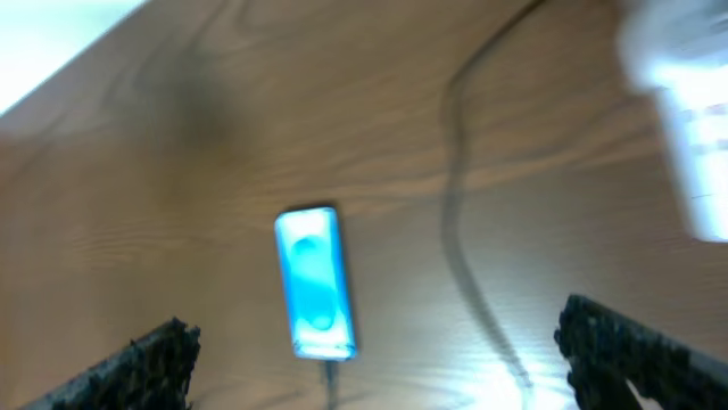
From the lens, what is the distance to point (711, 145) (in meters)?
0.223

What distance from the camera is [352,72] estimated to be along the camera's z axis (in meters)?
0.364

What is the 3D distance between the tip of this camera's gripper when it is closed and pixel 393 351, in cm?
29.0

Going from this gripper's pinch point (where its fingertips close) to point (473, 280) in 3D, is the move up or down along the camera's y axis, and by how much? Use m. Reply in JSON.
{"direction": "down", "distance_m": 0.032}

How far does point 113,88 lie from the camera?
1.823 feet

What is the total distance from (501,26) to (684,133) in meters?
0.150

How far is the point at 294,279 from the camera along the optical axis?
405mm

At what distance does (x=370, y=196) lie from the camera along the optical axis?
0.363 m

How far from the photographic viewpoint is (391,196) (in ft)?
1.157

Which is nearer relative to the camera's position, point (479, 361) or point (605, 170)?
point (605, 170)

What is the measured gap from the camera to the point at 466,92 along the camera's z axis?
314 mm

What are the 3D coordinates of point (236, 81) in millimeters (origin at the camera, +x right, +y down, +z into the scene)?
(-148, -144, 436)

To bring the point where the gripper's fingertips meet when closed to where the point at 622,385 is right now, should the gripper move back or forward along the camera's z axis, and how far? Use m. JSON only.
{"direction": "back", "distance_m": 0.030}

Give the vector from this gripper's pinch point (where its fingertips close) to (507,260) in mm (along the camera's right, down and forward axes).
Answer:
(123, 13, 212)

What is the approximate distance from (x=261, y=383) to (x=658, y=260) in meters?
0.423

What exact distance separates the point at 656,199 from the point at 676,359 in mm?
250

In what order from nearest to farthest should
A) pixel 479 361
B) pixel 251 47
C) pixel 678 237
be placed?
pixel 678 237
pixel 479 361
pixel 251 47

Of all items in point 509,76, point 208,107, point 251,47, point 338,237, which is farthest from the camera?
point 208,107

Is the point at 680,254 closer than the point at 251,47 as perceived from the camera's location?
Yes

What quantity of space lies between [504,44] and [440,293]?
218mm

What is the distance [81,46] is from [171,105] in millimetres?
230

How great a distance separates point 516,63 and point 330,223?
8.69 inches

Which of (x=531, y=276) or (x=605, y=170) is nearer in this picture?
(x=605, y=170)

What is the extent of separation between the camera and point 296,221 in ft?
1.302

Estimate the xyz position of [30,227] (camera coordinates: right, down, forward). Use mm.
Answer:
(-650, 47, 718)

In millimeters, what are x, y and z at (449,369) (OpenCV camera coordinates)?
(81, 152, 336)

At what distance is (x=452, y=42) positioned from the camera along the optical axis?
0.317 m
